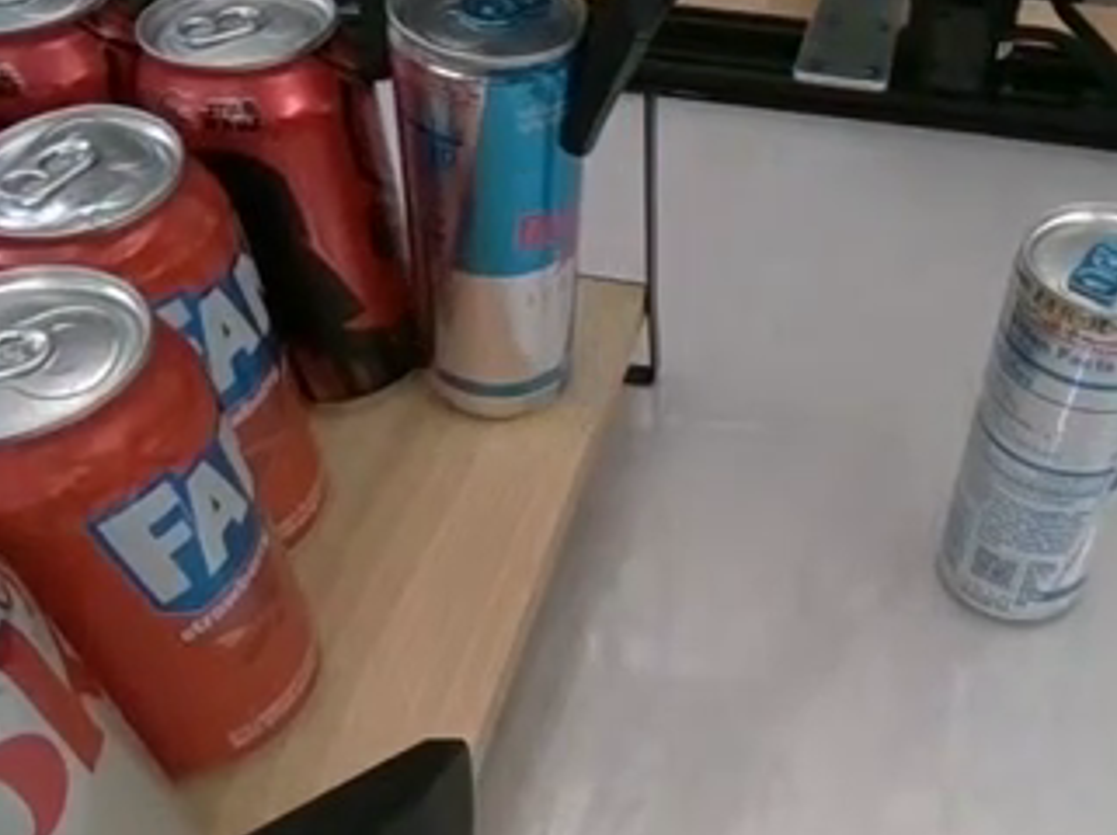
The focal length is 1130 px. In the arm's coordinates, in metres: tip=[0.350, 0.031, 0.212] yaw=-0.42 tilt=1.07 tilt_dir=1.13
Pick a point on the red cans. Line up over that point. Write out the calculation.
Red cans: pixel (120, 474)
Spot straight below the gripper: below the picture
Offset right in the picture ≈ -0.126 m
Offset up in the picture ≈ 0.106 m
Picture right, in the arm's axes = (cos(yaw), sin(yaw)) = (cos(-0.42), sin(-0.42)) = (0.913, -0.408)
Picture up, in the arm's axes = (-sin(yaw), cos(yaw)) = (0.408, 0.913)
Move = offset right · picture right + offset up · picture up = -0.126 · (0.913, -0.408) + 0.106 · (0.408, 0.913) = (-0.072, 0.148) m
Target = tip + move = (0.350, 0.031) + (-0.072, 0.148) = (0.278, 0.179) m
Length of the move = √((-0.072)² + 0.148²) = 0.165 m
Lined up before moving (within 0.02 m)? 0.165 ≥ 0.02, so no
